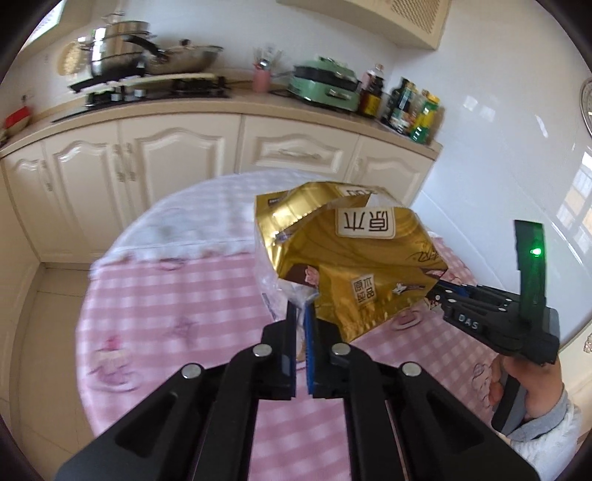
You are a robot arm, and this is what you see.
Question: which one is more distant the spot at column 345, row 96 or the spot at column 362, row 242
Answer: The spot at column 345, row 96.

Question: From the viewpoint of this shot, is the spot at column 271, row 164 under 50 centimeters away? Answer yes or no.
Answer: No.

Question: 2 centimeters — is the spot at column 172, row 393 closer than that to the camera? Answer yes or no.
Answer: No.

Question: Tell which is farther away: the spot at column 180, row 360 or the spot at column 424, row 168.
Answer: The spot at column 424, row 168.

Question: what is distance of the spot at column 147, row 346 to the camera
Answer in cm.
Answer: 14.8 centimeters.

Question: Say how far the spot at column 147, row 346 is from the spot at column 345, row 96. Answer in cm.
Answer: 88.5 centimeters.

